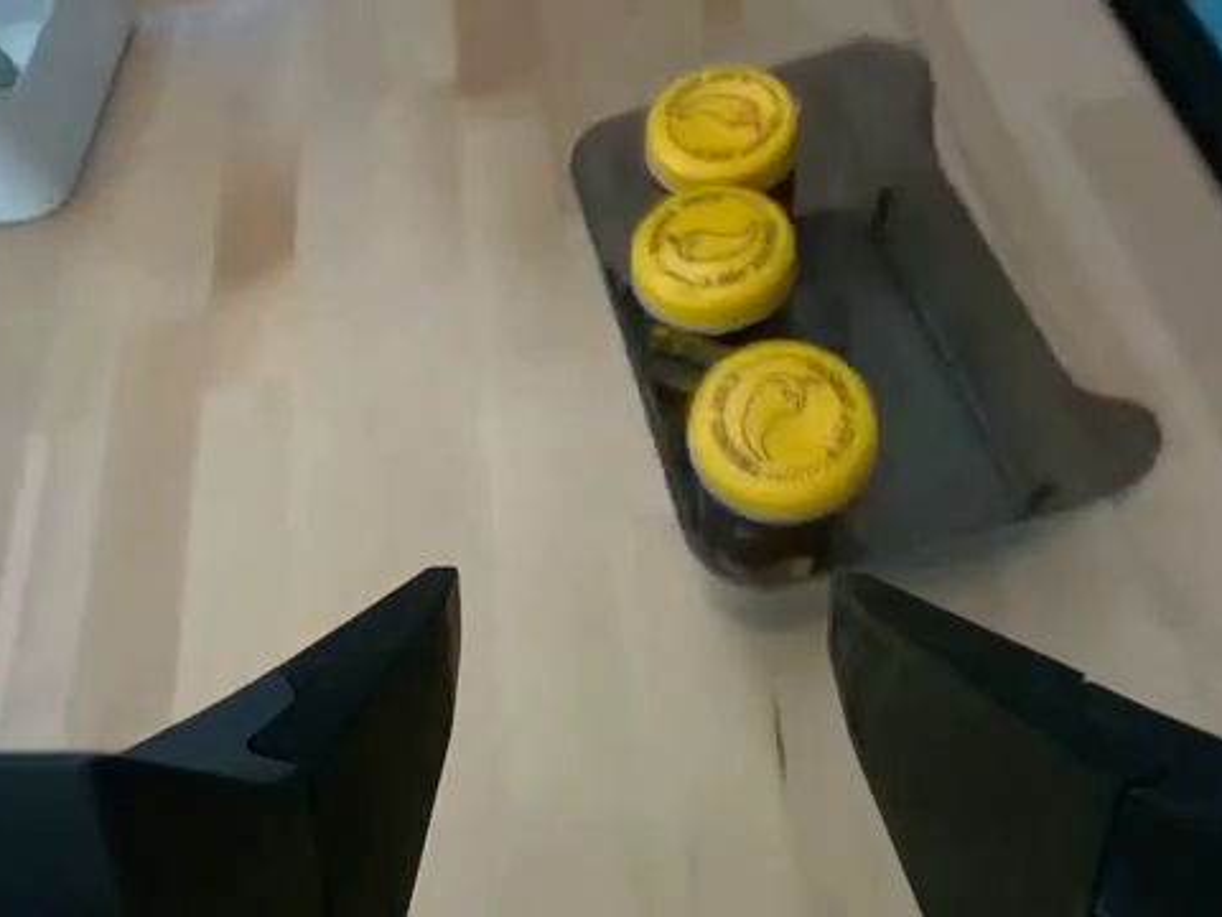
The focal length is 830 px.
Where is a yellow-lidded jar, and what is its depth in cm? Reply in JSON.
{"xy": [714, 243], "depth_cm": 24.8}
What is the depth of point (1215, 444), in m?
0.308
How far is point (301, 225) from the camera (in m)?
0.442
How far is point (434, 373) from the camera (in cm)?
38.6
